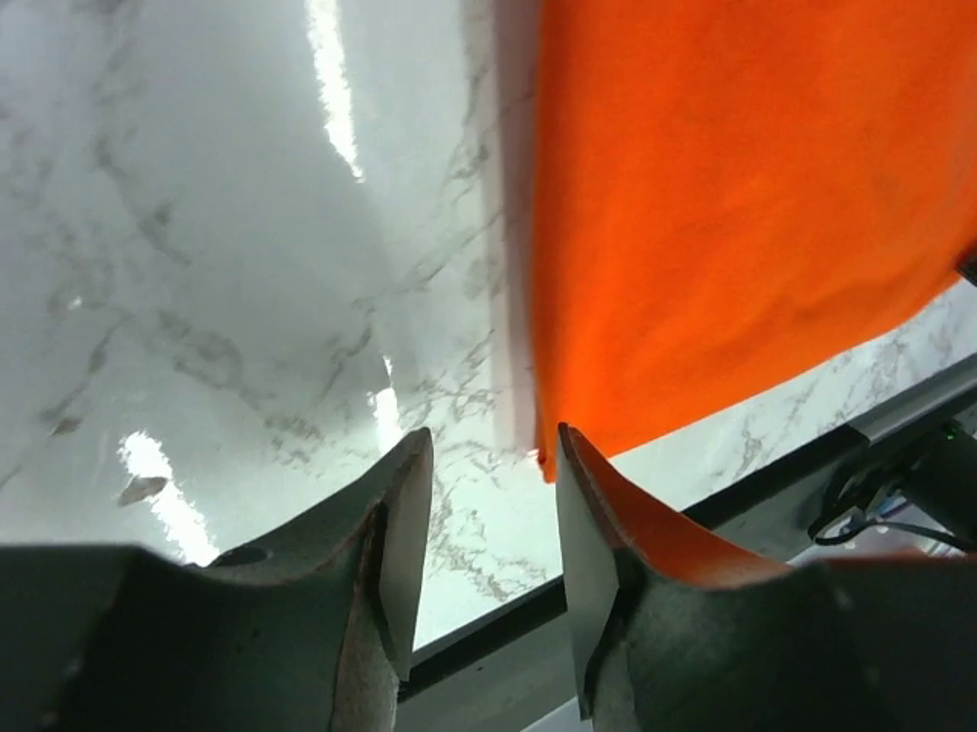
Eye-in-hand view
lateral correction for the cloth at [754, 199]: Right.
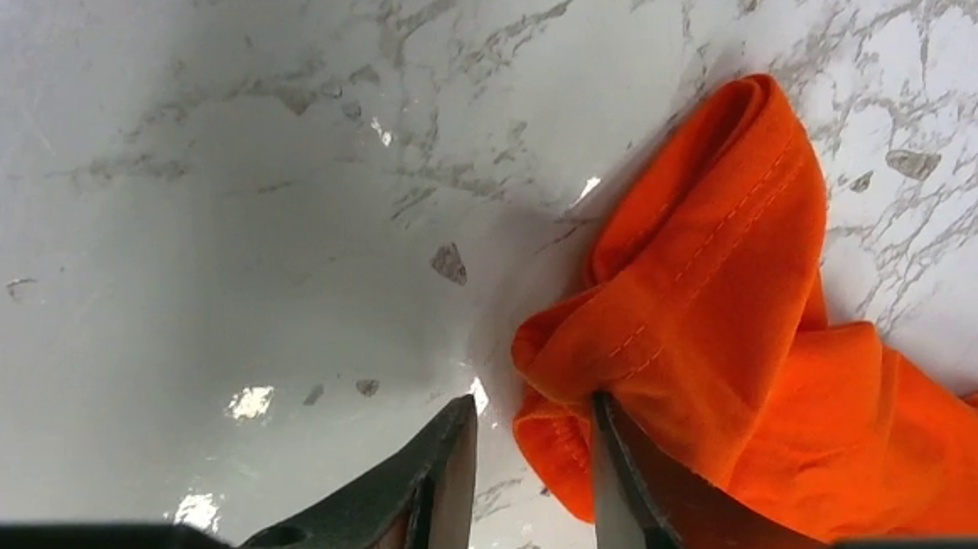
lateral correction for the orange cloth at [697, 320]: Right.
